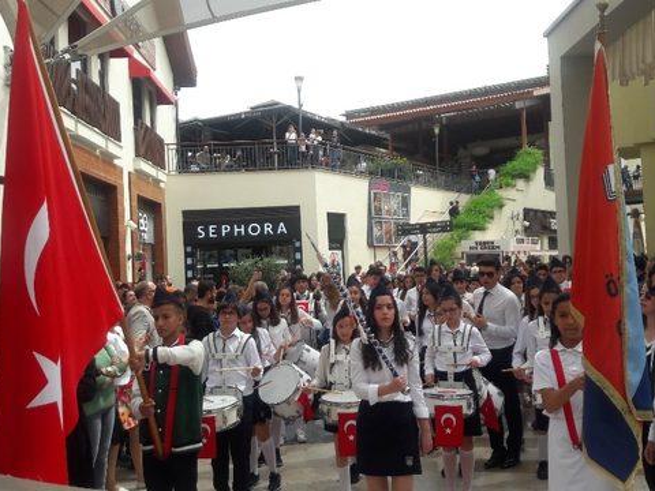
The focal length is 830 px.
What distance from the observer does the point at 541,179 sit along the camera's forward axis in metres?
37.9

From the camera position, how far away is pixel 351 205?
2912 cm

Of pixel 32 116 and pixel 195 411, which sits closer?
pixel 32 116

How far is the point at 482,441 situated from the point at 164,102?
58.8 ft

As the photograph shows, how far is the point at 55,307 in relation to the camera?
12.3ft

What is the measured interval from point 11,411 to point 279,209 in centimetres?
2339

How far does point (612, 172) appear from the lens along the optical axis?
4.25 meters

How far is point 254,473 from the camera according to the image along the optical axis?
8.36 meters

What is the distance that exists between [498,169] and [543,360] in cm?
3448

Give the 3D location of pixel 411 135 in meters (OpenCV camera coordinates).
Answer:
(4.16, -5.44, 40.91)

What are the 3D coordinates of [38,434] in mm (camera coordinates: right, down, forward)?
(-1251, 819, 3609)

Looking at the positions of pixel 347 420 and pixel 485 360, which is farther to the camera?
pixel 485 360

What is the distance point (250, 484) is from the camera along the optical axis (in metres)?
8.11

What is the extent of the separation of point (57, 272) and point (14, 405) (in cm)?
62

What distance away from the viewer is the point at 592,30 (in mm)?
11130

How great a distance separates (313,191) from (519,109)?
13.1 meters

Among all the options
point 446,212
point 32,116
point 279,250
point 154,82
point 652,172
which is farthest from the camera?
point 446,212

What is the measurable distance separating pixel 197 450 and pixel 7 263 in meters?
2.47

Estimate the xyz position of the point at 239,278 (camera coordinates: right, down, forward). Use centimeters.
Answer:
(-260, 99, 2455)

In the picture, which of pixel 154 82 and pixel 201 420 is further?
pixel 154 82

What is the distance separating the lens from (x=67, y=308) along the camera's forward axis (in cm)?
386

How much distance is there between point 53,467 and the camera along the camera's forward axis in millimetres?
3608

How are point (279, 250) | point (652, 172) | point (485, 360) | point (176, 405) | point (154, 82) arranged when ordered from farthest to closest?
point (279, 250), point (154, 82), point (652, 172), point (485, 360), point (176, 405)
